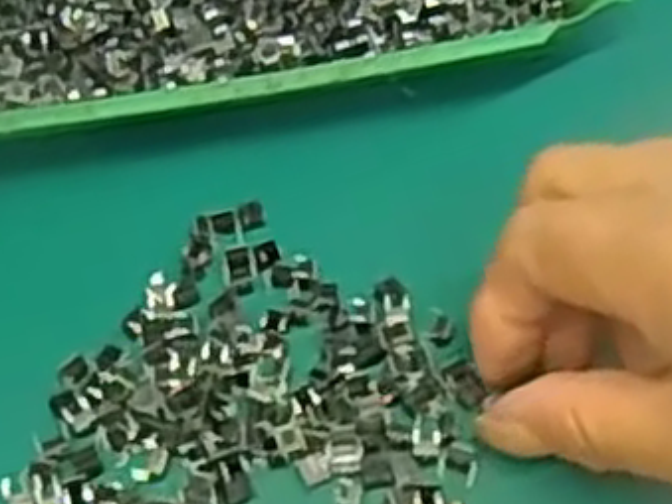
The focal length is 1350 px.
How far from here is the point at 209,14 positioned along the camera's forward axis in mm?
350

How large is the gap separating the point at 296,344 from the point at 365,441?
0.029m

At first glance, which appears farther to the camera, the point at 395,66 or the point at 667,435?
the point at 395,66

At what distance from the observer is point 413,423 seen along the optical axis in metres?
0.312

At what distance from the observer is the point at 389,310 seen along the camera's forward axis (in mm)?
327

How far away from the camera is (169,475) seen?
0.998 feet

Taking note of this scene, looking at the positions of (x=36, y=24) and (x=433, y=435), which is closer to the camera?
(x=433, y=435)

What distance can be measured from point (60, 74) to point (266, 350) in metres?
0.093

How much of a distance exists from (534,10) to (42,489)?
0.605ft

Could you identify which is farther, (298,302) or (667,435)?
(298,302)

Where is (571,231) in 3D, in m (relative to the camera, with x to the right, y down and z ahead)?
(0.048, -0.004, 0.277)

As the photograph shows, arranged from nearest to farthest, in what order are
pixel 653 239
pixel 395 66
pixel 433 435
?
pixel 653 239 → pixel 433 435 → pixel 395 66

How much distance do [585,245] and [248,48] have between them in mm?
116

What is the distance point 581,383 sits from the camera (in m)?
0.288

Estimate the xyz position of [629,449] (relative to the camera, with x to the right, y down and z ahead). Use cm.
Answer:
(5.9, 4.0, 28.1)

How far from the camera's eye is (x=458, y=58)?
0.351 metres

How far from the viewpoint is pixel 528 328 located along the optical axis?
0.302 m

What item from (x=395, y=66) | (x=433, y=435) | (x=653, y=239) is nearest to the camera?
(x=653, y=239)

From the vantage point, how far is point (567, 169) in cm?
29.8

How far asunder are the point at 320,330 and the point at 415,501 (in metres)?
0.048

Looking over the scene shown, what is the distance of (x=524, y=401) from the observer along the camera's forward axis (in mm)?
296

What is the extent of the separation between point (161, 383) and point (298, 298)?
3.9 centimetres

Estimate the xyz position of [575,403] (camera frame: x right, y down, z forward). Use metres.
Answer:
(0.050, 0.031, 0.288)
